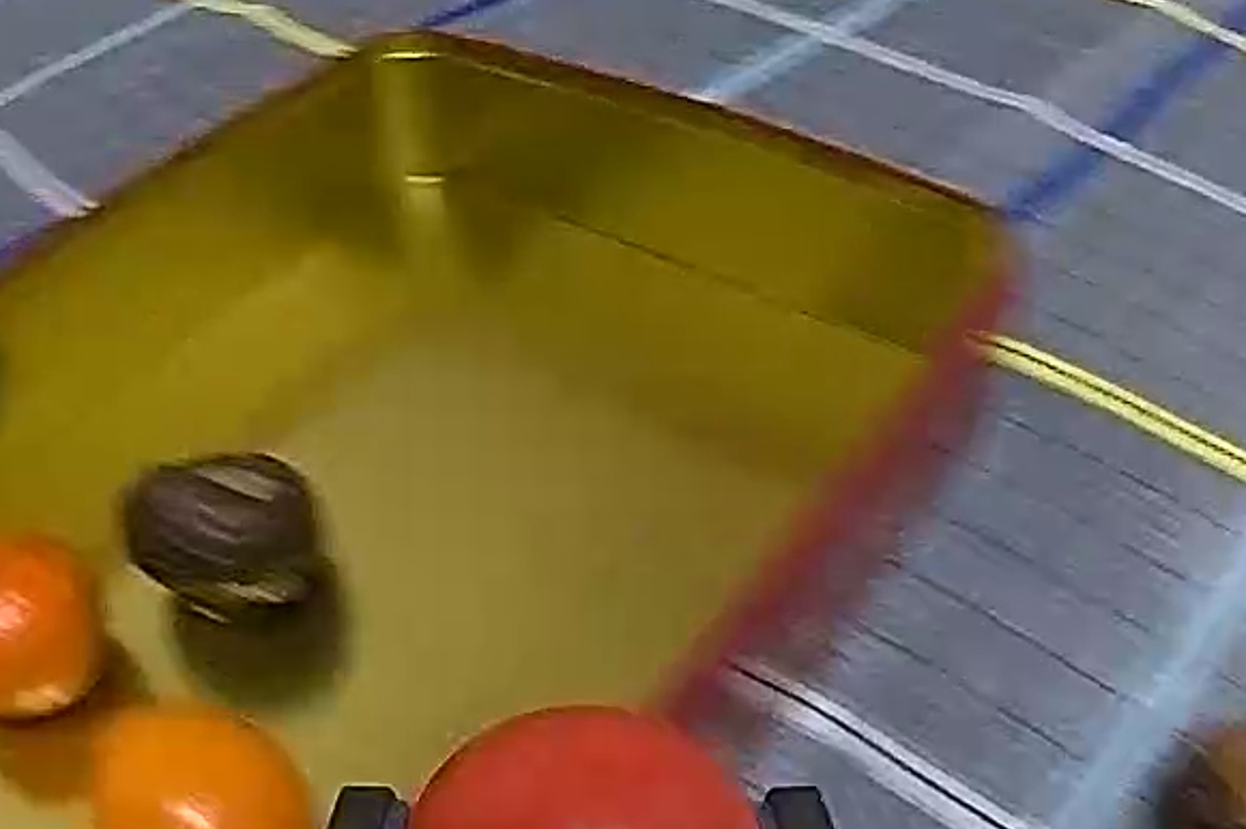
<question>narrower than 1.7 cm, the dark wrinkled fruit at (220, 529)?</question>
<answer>No.</answer>
